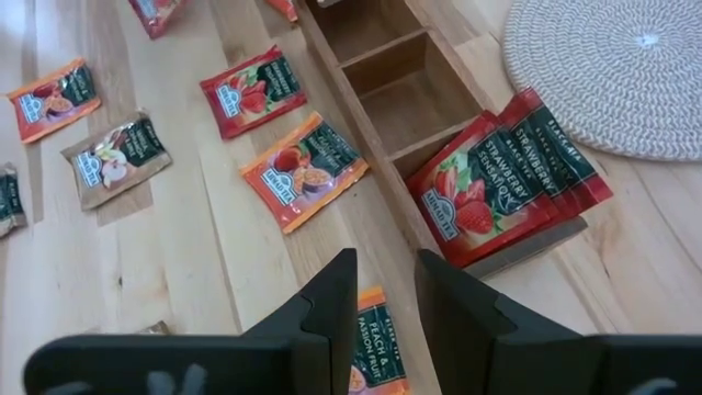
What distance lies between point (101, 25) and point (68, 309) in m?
0.281

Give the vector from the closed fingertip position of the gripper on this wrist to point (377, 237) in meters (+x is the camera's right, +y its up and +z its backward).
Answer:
(0.007, -0.007, -0.133)

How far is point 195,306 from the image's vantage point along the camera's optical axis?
0.240 meters

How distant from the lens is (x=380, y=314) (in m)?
0.221

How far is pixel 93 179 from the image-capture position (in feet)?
0.937

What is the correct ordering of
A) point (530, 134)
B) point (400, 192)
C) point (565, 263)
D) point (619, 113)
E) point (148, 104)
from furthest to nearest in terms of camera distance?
point (148, 104), point (619, 113), point (565, 263), point (400, 192), point (530, 134)

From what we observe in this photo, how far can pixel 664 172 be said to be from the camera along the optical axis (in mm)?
234

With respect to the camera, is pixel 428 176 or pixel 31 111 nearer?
pixel 428 176

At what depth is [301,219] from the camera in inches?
9.84

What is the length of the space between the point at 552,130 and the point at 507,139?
0.070 feet

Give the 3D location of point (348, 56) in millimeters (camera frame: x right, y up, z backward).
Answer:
(-3, 120, -296)

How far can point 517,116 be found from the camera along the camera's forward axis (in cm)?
18.4

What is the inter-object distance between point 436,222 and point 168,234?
0.193m

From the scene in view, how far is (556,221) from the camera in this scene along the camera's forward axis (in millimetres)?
171

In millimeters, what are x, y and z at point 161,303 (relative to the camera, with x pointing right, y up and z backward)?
(-131, -71, -244)

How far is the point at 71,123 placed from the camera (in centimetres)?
31.4

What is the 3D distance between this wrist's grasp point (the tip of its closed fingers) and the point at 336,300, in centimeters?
3.9

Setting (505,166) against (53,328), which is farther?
(53,328)

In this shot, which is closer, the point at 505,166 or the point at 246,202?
the point at 505,166

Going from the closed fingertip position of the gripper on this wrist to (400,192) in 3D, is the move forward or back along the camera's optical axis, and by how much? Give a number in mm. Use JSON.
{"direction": "forward", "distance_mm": 93}

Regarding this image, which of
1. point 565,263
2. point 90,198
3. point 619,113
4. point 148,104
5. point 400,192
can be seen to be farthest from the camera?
point 148,104

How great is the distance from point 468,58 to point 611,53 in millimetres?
102

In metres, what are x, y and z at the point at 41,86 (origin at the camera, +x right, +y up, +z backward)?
(-0.292, 0.107, -0.331)

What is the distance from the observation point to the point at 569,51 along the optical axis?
269mm

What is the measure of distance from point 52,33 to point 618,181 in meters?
0.527

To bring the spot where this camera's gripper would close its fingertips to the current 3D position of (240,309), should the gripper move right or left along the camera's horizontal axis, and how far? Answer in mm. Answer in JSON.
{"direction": "left", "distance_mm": 84}

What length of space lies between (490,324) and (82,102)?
15.27 inches
